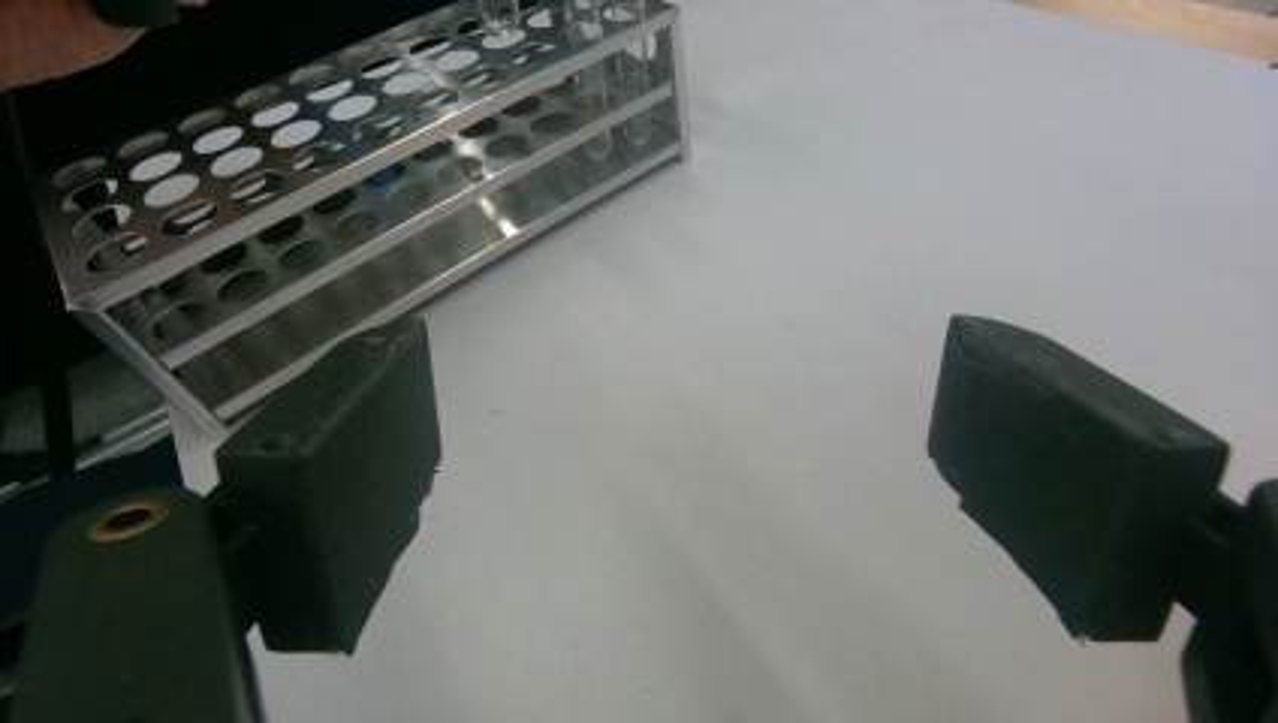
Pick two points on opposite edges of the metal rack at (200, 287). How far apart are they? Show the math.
True size ≈ 23.6 cm
Edges: (86, 320), (680, 68)
Apparent size = √((680 − 86)² + (320 − 68)²) = 645 px
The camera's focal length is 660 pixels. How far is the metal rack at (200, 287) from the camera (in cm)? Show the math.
Distance from the camera = focal length × true size ÷ apparent size = 660 × 23.6 ÷ 645 = 24.1 cm
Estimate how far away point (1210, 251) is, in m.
0.240
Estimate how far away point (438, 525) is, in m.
0.210
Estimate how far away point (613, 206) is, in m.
0.308
